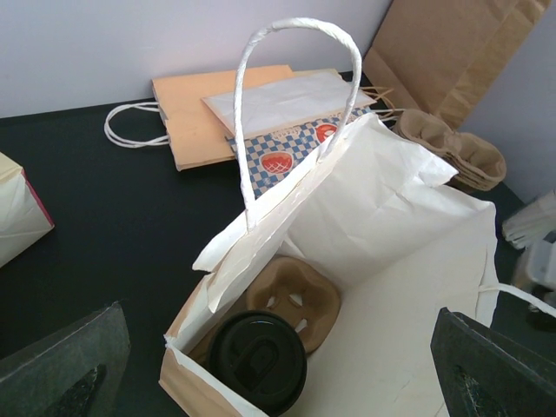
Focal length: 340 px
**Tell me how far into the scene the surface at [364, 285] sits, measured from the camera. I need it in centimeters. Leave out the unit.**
38.1

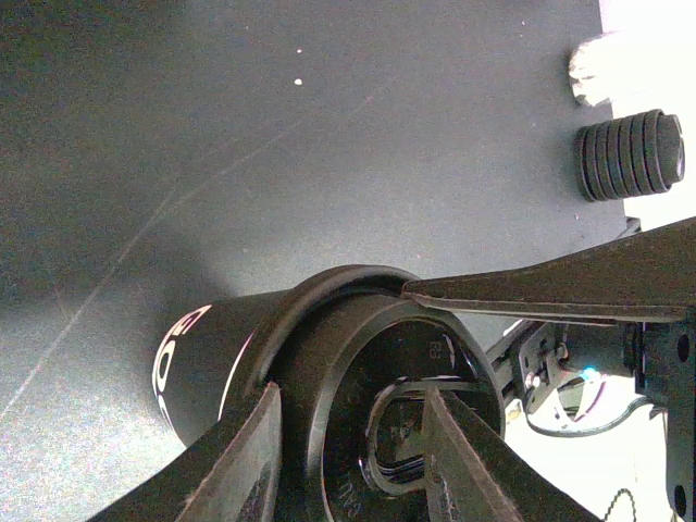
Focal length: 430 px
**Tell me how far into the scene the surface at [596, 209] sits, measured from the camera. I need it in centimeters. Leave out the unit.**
51.5

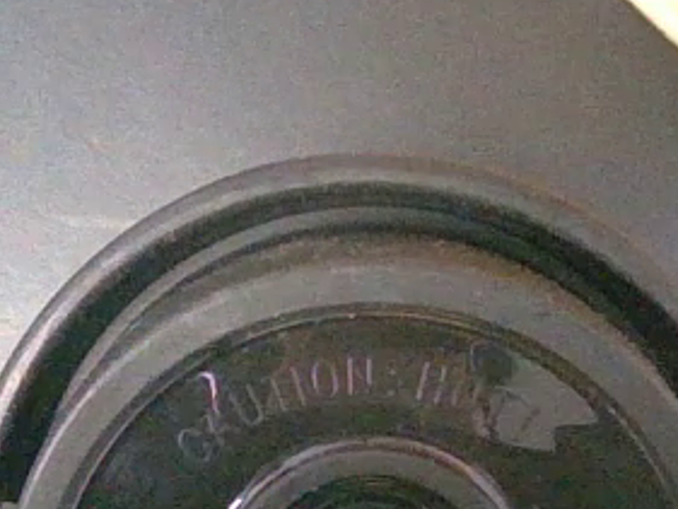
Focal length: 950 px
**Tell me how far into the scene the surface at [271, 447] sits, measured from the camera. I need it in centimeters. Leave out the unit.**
8.7

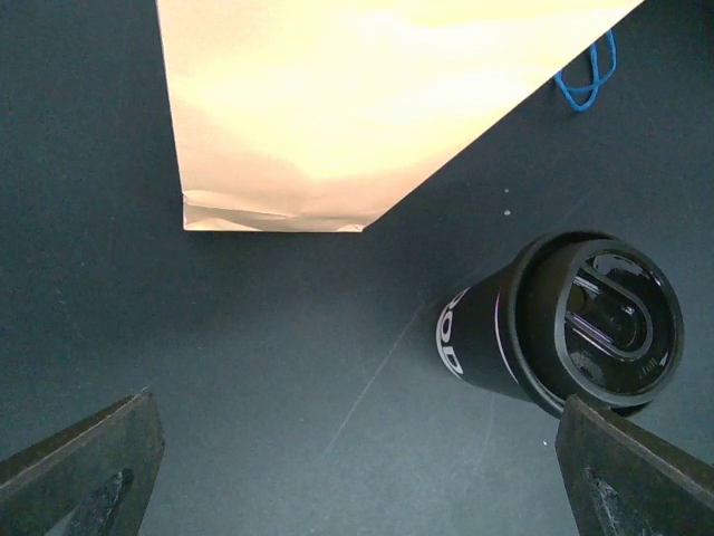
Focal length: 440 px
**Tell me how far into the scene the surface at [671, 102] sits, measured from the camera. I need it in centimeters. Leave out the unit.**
38.9

